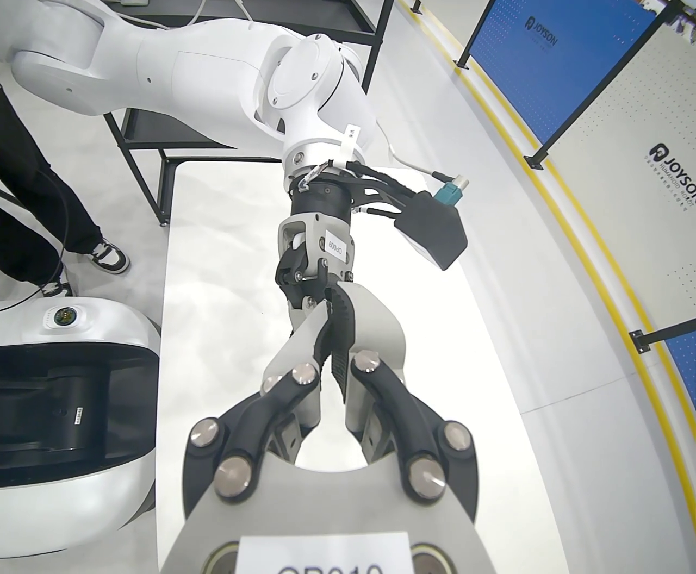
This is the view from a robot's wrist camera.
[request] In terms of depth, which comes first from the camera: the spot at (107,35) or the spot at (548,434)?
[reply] Checking the spot at (107,35) against the spot at (548,434), the one with less depth is the spot at (107,35).
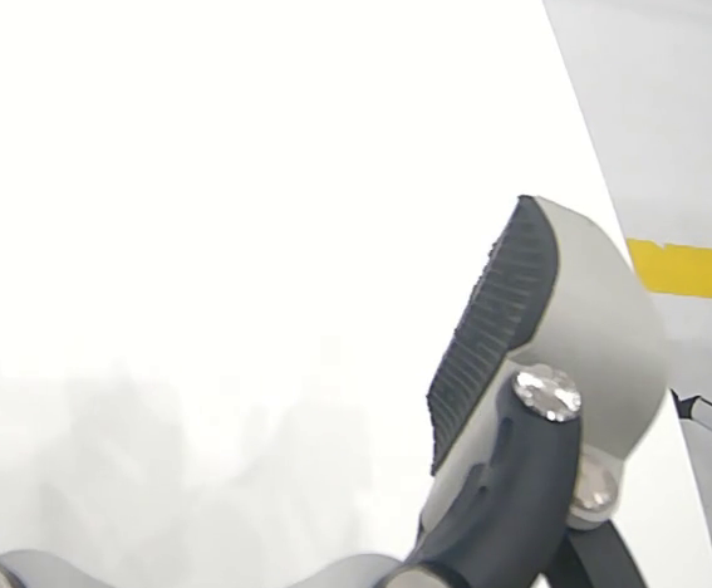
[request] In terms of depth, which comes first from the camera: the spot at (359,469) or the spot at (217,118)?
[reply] Checking the spot at (359,469) against the spot at (217,118), the one with less depth is the spot at (359,469).
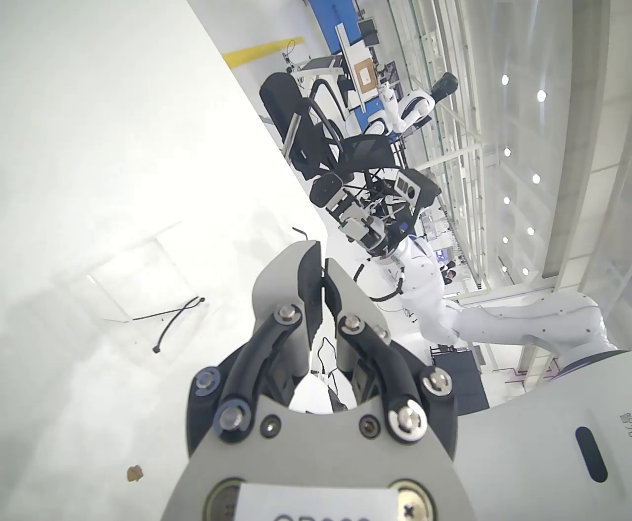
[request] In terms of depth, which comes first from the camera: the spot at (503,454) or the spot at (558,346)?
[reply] Checking the spot at (503,454) against the spot at (558,346), the one with less depth is the spot at (503,454).
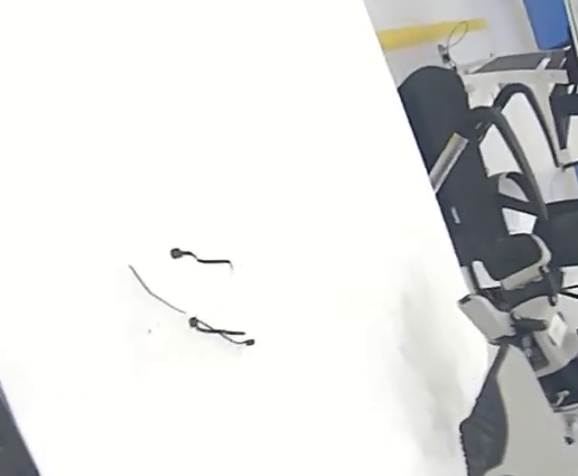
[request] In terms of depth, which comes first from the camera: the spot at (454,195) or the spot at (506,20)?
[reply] Checking the spot at (454,195) against the spot at (506,20), the one with less depth is the spot at (454,195).
